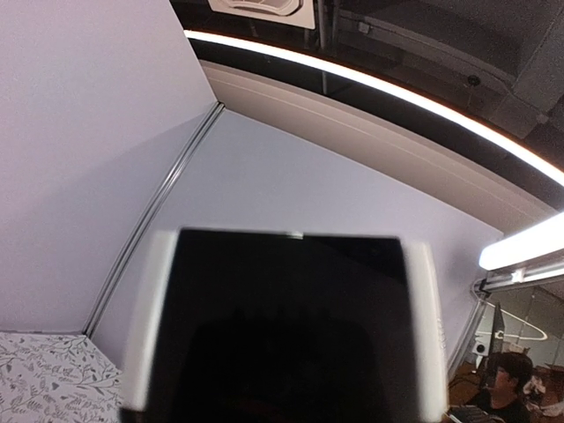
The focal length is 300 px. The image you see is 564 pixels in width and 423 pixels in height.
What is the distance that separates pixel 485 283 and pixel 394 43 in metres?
2.04

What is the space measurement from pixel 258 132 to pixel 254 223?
1.025 ft

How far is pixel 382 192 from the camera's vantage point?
85.8 cm

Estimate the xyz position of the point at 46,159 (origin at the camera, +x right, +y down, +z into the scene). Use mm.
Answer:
(-516, -106, 521)

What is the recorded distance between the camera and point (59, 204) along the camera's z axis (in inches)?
23.62

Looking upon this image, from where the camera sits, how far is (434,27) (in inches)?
69.13

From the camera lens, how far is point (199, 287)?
80mm

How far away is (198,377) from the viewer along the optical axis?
0.06m

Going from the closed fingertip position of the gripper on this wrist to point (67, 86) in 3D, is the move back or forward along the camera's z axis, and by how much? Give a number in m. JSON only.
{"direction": "forward", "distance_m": 0.400}

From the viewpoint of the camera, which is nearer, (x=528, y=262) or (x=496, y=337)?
(x=528, y=262)

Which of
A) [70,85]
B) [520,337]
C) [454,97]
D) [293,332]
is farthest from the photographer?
[520,337]

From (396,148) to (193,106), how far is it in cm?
191.9

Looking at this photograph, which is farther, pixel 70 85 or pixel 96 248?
pixel 96 248

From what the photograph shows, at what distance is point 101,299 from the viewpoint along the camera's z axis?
855mm

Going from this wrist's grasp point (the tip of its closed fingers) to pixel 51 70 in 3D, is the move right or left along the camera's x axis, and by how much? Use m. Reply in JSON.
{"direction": "left", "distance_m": 0.460}

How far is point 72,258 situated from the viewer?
0.69 meters

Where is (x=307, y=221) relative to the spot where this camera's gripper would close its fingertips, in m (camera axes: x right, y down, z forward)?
(0.078, -0.013, 0.770)

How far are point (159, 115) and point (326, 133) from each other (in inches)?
77.56

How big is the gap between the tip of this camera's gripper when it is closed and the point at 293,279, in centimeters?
3.4

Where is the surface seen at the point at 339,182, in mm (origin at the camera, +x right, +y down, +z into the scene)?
(179, -75, 886)

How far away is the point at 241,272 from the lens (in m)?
0.08

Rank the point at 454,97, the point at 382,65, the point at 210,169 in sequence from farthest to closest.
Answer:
the point at 382,65
the point at 454,97
the point at 210,169

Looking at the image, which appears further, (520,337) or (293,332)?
(520,337)

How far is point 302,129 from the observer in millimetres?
2653

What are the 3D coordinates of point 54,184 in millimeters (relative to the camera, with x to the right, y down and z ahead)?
(-526, -55, 565)

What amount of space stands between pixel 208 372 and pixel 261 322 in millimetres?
19

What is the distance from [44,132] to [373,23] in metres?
2.32
